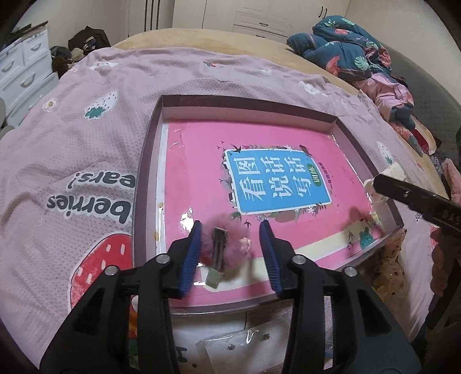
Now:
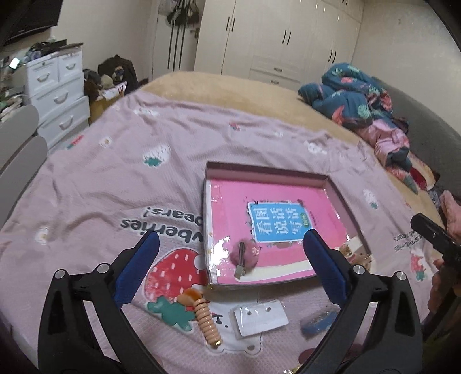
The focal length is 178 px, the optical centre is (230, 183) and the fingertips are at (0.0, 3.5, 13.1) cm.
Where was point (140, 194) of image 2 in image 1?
[71, 157]
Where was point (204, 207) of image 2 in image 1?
[148, 159]
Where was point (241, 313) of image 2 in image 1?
[217, 347]
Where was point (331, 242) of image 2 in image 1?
[352, 208]
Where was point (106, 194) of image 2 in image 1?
[36, 166]
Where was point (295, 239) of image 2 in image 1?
[303, 205]
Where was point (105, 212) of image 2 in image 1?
[33, 191]
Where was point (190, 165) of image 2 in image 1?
[141, 108]
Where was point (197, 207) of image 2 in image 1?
[140, 162]
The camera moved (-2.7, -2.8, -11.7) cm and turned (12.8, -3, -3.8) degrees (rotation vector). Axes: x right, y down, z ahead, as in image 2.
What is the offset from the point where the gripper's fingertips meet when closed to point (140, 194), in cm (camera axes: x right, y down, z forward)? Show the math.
Match in image 1: (71, 157)
Lens distortion: too large to triangulate
Depth ≈ 27.8 cm
Right of the camera ≈ -15.4 cm
Down from the camera ≈ 1.9 cm
From the fingertips = (right, down, depth) - fingertips = (-15.4, 1.9, 27.8) - (0.0, 3.5, 13.1) = (-15.4, -1.6, 14.7) cm
If I closed now, would that point be between the fingertips? no
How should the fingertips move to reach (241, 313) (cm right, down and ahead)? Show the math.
Match in image 1: (217, 347)
Lens distortion: too large to triangulate
Depth ≈ 17.4 cm
Right of the camera ≈ 1.4 cm
Down from the camera ≈ 15.8 cm
From the fingertips = (right, down, depth) - fingertips = (1.4, 15.8, 17.4) - (0.0, 3.5, 13.1) = (1.4, 12.3, 4.3) cm
If I closed now, would that point be between the fingertips? no
